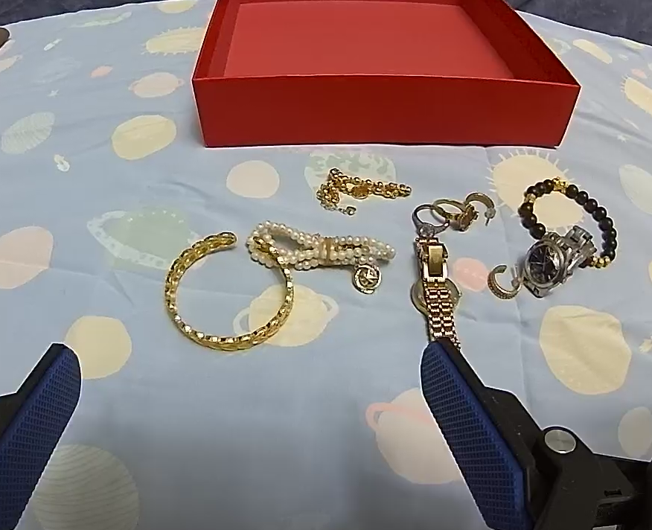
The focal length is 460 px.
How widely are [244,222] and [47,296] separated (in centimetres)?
10.9

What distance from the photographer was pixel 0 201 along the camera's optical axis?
238mm

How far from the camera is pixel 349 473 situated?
0.535 feet

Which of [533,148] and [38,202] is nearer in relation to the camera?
[38,202]

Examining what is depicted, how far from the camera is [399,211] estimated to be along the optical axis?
9.62 inches

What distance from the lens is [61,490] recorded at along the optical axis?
0.480 feet

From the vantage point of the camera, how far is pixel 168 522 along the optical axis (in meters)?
0.146

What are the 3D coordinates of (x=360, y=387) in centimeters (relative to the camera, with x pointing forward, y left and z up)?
(18.5, -1.5, -5.0)

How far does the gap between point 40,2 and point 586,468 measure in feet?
3.640

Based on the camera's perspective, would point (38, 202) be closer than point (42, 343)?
No

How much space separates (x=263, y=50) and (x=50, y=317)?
26.5 cm

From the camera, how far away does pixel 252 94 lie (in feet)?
0.790

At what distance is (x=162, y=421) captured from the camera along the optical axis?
0.170m

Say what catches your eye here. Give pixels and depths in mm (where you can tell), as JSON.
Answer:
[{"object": "gold bangle", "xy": [229, 293]}, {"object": "bench", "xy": [27, 319], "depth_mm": 191}, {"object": "empty red box", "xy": [382, 95], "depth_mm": 246}]

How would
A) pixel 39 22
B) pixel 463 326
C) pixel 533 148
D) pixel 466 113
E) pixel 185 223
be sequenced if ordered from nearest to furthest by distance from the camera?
pixel 463 326, pixel 185 223, pixel 466 113, pixel 533 148, pixel 39 22

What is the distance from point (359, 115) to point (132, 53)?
228 mm

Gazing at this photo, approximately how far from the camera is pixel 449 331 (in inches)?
7.83

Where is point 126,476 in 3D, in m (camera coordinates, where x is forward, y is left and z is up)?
(0.154, 0.074, -0.085)
